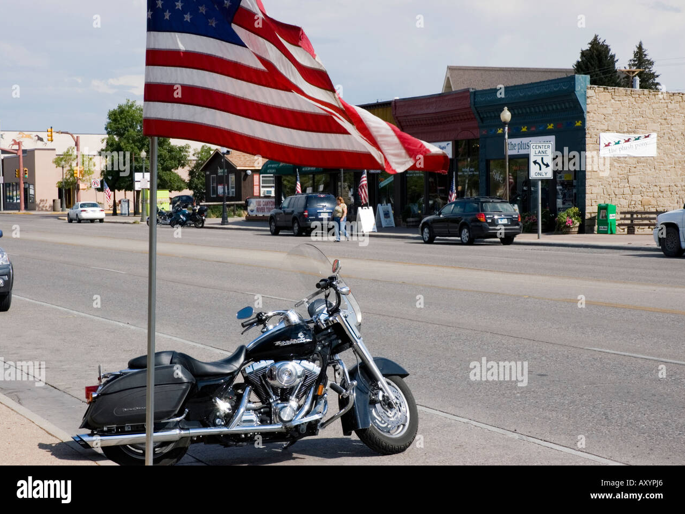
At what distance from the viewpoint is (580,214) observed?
33377mm

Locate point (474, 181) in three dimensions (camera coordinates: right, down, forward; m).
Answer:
(6.41, -3.66, 39.05)

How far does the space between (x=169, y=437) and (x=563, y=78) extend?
31825mm

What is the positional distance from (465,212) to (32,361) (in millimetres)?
21396

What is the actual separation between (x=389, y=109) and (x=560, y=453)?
134 feet

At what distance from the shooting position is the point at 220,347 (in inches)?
389

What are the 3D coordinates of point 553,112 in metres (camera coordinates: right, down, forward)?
(9.16, -6.27, 34.78)

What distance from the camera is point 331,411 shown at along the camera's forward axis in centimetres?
700

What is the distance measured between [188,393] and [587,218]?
30203mm

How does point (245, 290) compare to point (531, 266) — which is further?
point (531, 266)

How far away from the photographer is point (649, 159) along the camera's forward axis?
35.4 metres

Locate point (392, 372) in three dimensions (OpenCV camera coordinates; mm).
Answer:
(373, 865, 6005)

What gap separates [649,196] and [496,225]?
10882 mm

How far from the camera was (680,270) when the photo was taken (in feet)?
60.0

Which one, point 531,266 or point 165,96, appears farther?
point 531,266

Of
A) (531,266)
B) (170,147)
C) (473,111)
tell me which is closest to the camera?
(531,266)

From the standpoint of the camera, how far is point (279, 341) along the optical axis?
5557 mm

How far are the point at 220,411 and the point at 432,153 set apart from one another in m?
2.23

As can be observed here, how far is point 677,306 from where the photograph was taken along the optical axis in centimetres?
1252

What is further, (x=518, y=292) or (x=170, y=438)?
(x=518, y=292)

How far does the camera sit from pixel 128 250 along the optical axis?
2671 centimetres

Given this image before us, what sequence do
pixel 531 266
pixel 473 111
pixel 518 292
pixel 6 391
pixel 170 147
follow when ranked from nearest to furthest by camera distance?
pixel 6 391 → pixel 518 292 → pixel 531 266 → pixel 473 111 → pixel 170 147

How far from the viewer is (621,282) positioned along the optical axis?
16019mm
